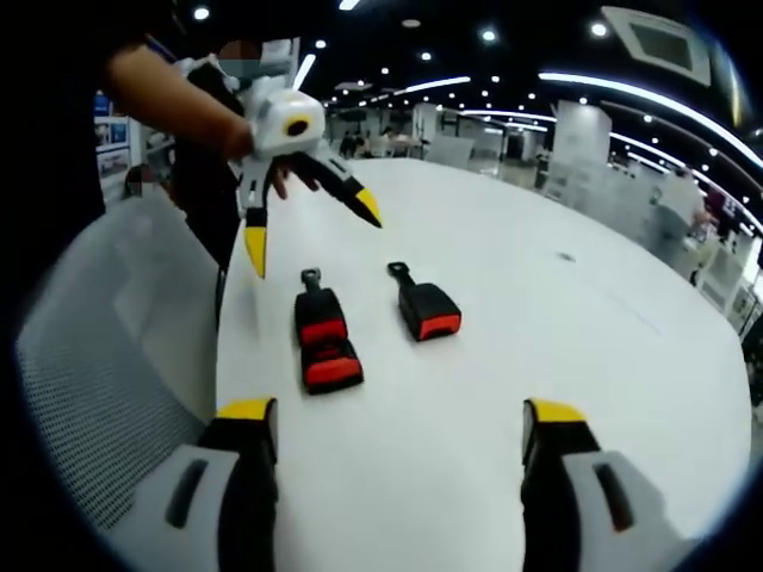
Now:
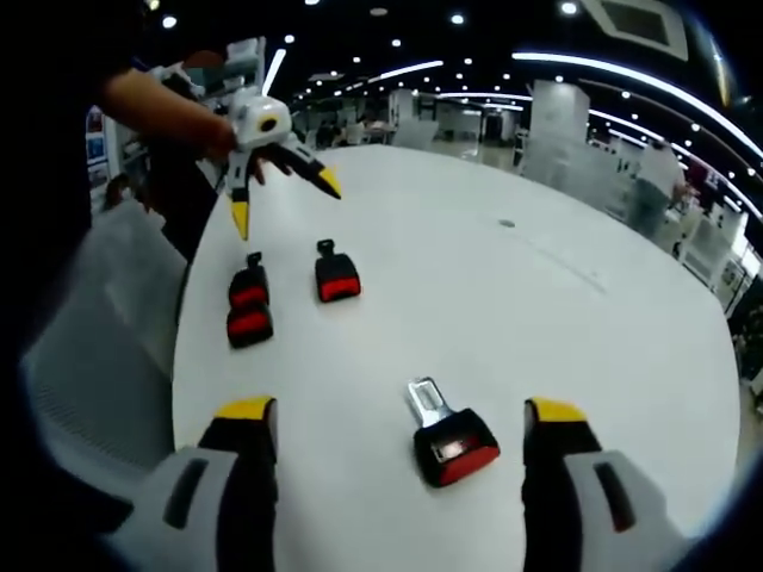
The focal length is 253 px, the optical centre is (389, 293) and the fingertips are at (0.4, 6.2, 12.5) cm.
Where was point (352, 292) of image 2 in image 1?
[449, 330]
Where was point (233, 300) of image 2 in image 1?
[301, 336]
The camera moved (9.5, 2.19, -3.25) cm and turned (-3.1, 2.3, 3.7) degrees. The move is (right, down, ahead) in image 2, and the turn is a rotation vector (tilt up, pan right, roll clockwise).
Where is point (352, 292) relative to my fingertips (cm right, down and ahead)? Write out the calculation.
In image 1: (449, 330)
Lens distortion: small
Corrected for the turn = (449, 330) rotated by (3.1, -2.3, -3.7) degrees = (440, 312)
Shift in x = 440 − 352 = 88 px
Pixels from centre = 440 − 389 = 51 px
Depth = (focal length × move right − pixels from centre × move ahead) ÷ shift = (253 × 9.5 − 51 × (-3.25)) ÷ 88 = (2403.5 − (-165.75)) ÷ 88 = 2569.25 ÷ 88 = 29.2 cm
Right of the camera = (x − centre x) × depth ÷ focal length = (352 − 389) × 29.2 ÷ 253 = -4.3 cm
Down from the camera = (y − centre y) × depth ÷ focal length = (292 − 293) × 29.2 ÷ 253 = -0.1 cm
Offset = (right, down, depth) − fingertips = (-4.3, -0.1, 29.2) − (0.4, 6.2, 12.5) = (-4.7, -6.3, 16.7) cm
Between the fingers? no
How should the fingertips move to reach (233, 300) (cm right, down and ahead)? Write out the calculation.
In image 1: (301, 336)
Lens distortion: too large to triangulate
Depth by eye ≈ 25.4 cm
Right of the camera ≈ -18.3 cm
Down from the camera ≈ 0.9 cm
Offset = (right, down, depth) − fingertips = (-18.3, 0.9, 25.4) − (0.4, 6.2, 12.5) = (-18.7, -5.3, 12.9) cm
Between the fingers? no
